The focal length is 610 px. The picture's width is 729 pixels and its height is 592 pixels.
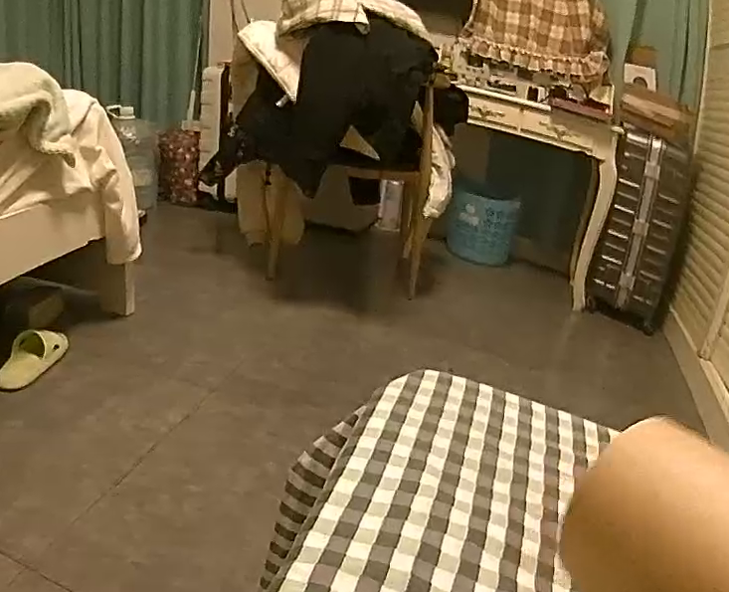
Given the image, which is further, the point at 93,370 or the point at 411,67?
the point at 411,67

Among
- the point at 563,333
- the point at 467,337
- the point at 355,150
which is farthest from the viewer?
the point at 563,333

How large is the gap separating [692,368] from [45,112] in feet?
6.659

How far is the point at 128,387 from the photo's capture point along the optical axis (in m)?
1.236

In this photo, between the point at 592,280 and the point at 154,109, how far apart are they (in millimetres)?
2291

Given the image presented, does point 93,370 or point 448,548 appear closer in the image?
point 448,548

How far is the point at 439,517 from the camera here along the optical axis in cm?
26.5

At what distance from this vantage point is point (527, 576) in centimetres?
24.4

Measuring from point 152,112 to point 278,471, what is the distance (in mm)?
2562

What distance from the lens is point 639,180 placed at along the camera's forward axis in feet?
6.870

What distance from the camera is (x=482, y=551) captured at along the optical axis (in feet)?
0.824

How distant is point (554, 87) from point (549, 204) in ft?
1.700

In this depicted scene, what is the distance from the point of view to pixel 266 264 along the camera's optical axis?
2.080 m

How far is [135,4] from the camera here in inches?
114.54

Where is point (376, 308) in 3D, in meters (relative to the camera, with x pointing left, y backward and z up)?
(-0.037, -1.896, -0.039)

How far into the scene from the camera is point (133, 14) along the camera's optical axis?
293.1 cm

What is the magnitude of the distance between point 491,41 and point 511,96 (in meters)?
0.304

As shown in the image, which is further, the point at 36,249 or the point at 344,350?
the point at 344,350

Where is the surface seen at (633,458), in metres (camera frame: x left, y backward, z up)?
(-0.103, -0.208, -0.052)

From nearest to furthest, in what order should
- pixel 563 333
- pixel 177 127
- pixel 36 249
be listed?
pixel 36 249 < pixel 563 333 < pixel 177 127

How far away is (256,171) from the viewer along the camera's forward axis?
6.463 feet

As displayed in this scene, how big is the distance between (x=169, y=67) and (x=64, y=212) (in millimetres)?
2077

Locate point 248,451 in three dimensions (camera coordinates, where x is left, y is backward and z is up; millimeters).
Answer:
(219, -1122, -294)
